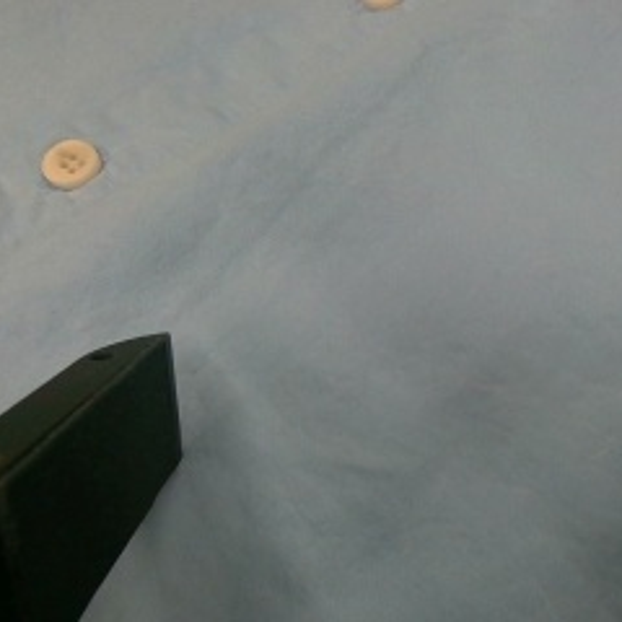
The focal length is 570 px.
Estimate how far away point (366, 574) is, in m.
0.084
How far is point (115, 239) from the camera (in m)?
0.111
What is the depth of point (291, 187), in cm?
11.7
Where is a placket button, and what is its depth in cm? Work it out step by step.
Position in the image: (71, 161)
Endpoints: (42, 165), (102, 165)
Apparent size = 102 - 42 = 60 px
Real size ≈ 1.3 cm
Distance = focal length · real size / apparent size = 570 · 1.3 / 60 = 12.3 cm
